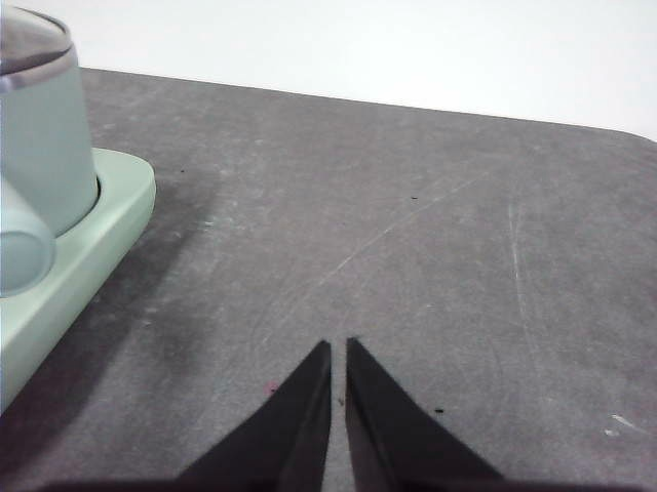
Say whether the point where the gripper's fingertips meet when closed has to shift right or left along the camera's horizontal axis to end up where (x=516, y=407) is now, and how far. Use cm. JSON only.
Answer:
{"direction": "right", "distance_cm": 9.8}

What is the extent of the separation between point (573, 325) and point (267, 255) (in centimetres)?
22.0

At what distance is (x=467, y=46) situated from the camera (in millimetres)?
624

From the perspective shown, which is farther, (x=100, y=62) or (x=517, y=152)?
(x=100, y=62)

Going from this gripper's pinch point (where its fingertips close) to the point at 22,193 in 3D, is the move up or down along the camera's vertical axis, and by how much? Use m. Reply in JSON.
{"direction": "up", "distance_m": 0.054}

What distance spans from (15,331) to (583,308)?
341 mm

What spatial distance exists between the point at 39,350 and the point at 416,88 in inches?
22.78

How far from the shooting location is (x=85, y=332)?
266 mm

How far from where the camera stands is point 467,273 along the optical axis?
1.165 ft

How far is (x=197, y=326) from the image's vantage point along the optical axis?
280 mm

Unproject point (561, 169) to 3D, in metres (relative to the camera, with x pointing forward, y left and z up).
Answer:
(0.543, -0.262, 0.088)

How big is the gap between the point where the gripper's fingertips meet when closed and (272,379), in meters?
0.142

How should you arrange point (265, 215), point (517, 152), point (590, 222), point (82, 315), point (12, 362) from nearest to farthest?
point (12, 362)
point (82, 315)
point (265, 215)
point (590, 222)
point (517, 152)

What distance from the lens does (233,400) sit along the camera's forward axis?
24.0 centimetres

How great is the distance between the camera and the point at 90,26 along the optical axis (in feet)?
2.126

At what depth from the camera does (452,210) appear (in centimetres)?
43.5

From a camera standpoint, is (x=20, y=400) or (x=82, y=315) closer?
(x=20, y=400)

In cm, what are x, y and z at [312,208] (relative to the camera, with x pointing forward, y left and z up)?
(41.2, 2.2, 3.2)

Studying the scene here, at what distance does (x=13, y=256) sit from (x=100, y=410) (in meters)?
0.110

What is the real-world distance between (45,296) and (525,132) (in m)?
0.609

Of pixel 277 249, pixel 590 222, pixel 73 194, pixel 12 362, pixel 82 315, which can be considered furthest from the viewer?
pixel 590 222

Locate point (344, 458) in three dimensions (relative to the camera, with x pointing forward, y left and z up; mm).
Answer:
(221, -4, -102)

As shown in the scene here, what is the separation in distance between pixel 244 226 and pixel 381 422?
0.311m

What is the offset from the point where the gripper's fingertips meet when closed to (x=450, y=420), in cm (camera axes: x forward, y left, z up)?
(12.1, -5.9, -6.3)

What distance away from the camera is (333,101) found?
2.200ft

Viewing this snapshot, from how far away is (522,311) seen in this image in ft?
1.063

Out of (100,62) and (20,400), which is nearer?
(20,400)
